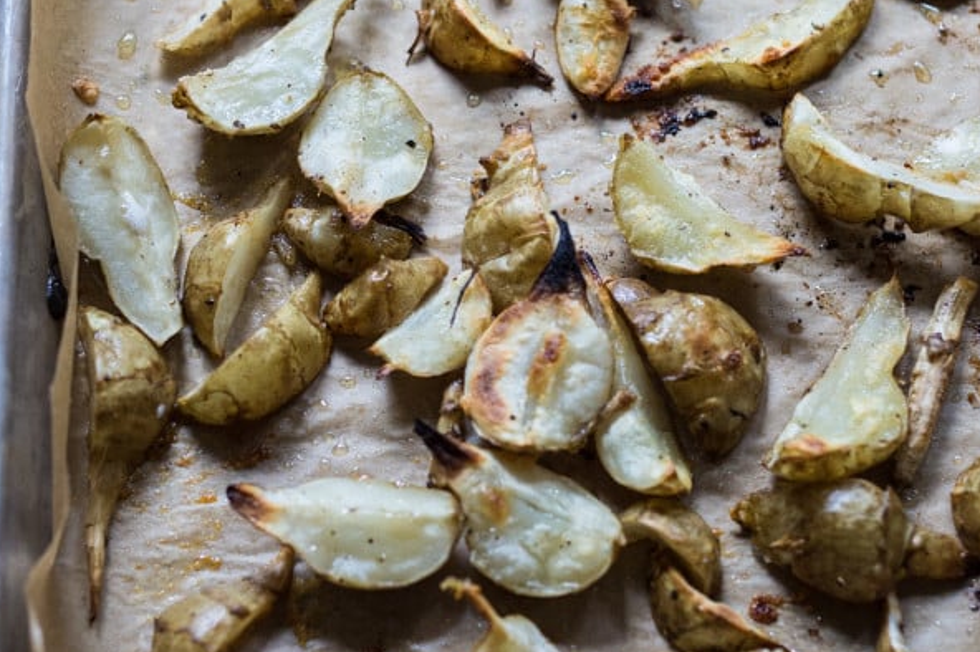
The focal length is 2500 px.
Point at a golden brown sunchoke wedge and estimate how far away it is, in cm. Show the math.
Location: (118, 419)
Edge pixels: (93, 619), (128, 325)
Size in pixels = √((128 − 93)² + (619 − 325)²) = 296 px
Real size ≈ 6.8 cm
Depth = focal length × real size / size in pixels = 2500 × 6.8 / 296 = 57.4 cm
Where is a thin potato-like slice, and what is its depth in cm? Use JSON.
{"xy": [772, 43], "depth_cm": 60.8}
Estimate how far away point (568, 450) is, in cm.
56.6
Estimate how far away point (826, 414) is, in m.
0.569
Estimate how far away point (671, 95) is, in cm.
61.5
